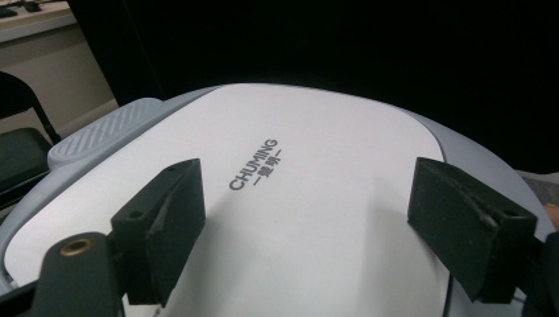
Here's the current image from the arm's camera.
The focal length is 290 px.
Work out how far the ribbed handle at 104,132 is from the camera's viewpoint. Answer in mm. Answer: 155 mm
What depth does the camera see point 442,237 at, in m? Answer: 0.081 m
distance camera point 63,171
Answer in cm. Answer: 12.2 cm
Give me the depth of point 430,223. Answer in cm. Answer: 8.6 cm
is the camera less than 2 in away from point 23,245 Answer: No
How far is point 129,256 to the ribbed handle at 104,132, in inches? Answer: 4.5 in
